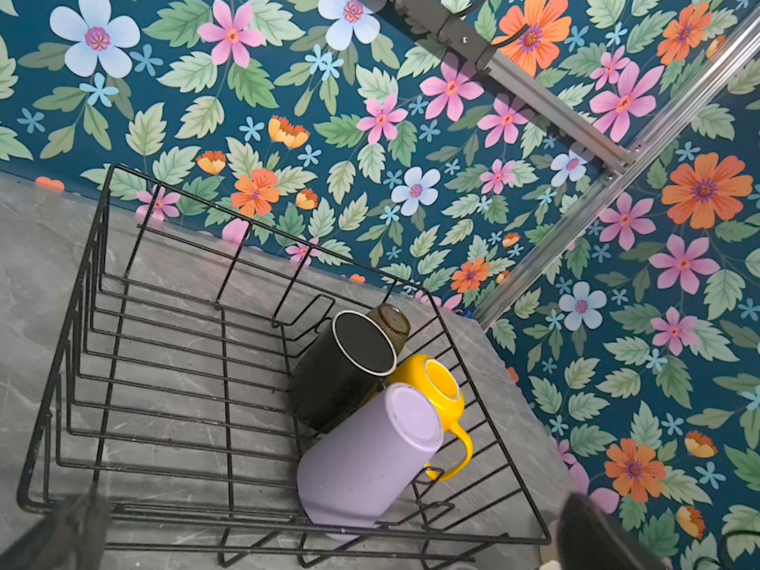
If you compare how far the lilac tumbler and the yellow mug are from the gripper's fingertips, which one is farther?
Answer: the yellow mug
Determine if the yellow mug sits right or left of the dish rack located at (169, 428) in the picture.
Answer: right
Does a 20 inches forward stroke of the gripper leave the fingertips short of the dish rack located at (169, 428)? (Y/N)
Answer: N
